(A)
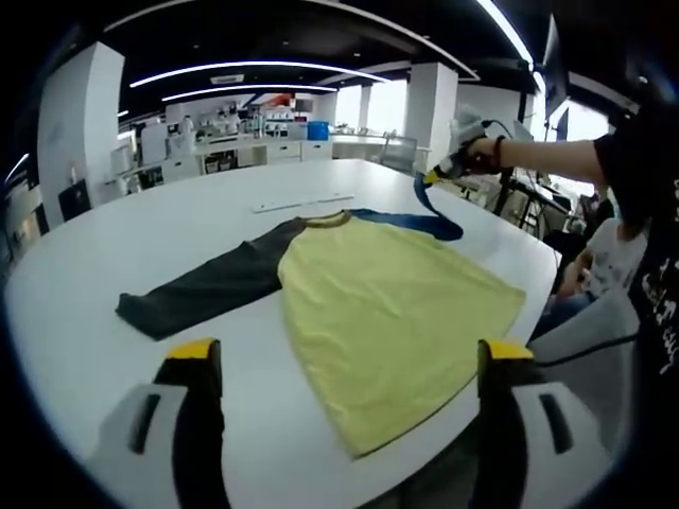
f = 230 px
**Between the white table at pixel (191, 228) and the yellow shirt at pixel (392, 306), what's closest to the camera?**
Looks like the yellow shirt.

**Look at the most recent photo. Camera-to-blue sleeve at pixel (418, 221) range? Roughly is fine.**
I'd say 21 inches.

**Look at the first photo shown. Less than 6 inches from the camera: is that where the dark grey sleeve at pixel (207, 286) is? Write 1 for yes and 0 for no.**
0

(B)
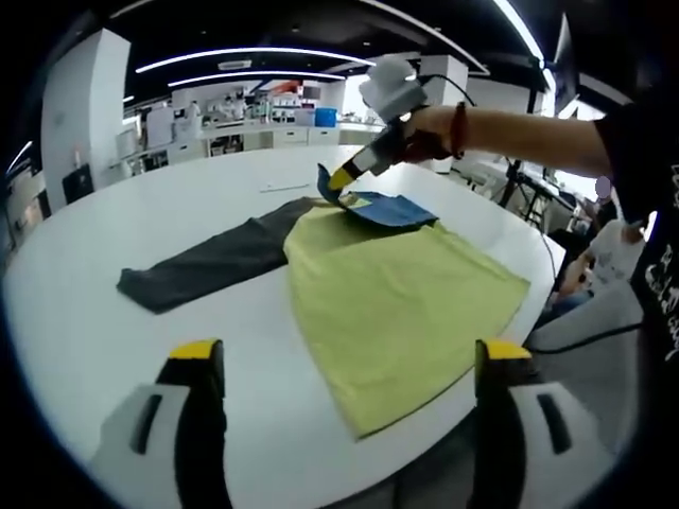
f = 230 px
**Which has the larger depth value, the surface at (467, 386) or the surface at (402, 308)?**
The surface at (402, 308) is further away.

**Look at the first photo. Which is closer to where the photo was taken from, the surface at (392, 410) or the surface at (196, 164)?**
The surface at (392, 410) sits closer.

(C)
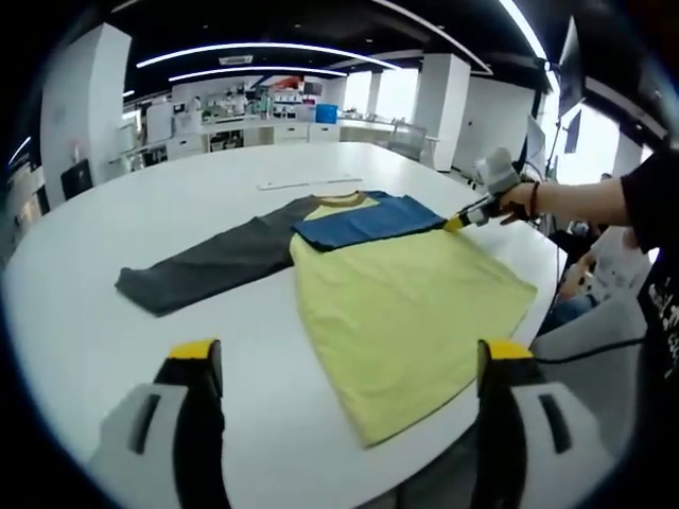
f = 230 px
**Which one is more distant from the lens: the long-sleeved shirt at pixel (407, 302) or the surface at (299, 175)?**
Probably the surface at (299, 175).

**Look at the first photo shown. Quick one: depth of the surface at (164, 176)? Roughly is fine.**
63 inches from the camera.

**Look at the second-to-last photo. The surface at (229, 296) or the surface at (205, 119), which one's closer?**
The surface at (229, 296) is nearer the lens.

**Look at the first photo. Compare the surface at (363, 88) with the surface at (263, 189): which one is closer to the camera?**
Pretty sure it's the surface at (263, 189).

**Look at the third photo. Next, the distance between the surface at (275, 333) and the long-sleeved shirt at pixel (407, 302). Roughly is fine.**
I get 6 inches.

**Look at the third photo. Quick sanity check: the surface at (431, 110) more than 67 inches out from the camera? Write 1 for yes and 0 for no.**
1

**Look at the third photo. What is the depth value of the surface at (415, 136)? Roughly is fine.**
Estimated at 103 inches.

